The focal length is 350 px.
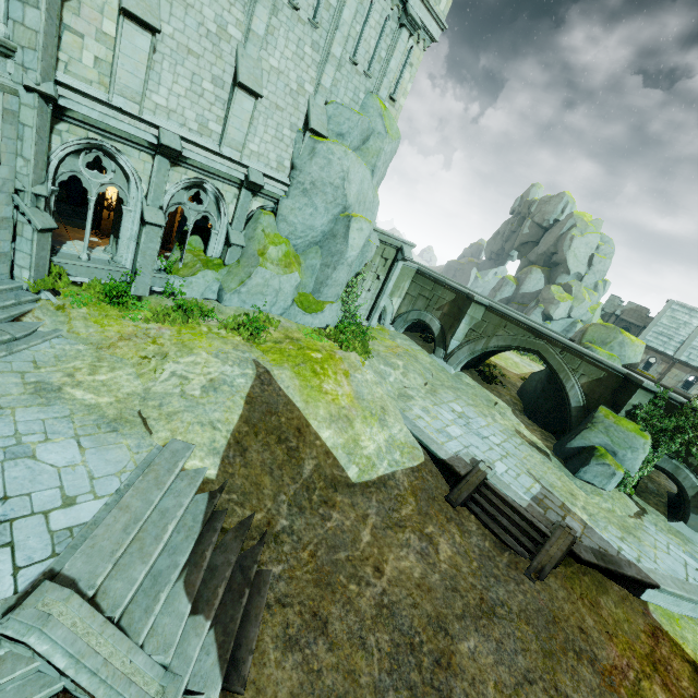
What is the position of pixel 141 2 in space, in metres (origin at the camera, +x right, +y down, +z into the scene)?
(-5.66, -9.43, 9.51)

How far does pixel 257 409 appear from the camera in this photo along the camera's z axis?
10.4m

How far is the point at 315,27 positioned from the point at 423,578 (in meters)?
18.7

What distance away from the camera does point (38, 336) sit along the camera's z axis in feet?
32.2

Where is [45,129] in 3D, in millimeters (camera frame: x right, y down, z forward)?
(-8268, -5982, 9500)

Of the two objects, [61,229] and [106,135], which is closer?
[106,135]

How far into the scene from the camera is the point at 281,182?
48.3ft

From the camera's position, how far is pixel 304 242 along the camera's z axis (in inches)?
630

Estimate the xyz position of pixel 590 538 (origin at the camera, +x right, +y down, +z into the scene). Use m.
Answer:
(8.35, 6.54, 12.06)

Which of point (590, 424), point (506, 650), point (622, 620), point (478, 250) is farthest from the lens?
point (478, 250)

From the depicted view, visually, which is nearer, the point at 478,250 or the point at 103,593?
the point at 103,593

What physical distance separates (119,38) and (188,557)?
1324cm

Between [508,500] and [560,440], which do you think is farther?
[560,440]

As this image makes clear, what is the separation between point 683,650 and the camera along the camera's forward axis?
33.9 feet

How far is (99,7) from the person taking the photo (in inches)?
369

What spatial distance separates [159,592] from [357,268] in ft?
48.5

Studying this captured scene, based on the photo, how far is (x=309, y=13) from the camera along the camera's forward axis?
12.8 m

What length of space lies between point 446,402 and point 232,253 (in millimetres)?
12384

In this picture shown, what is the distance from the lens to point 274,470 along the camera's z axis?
951cm

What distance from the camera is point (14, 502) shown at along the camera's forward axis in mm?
5941

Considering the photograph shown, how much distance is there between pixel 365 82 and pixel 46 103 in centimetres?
1208

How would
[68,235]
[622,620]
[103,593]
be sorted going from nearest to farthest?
[103,593] < [622,620] < [68,235]

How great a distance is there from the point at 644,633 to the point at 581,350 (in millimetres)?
11948
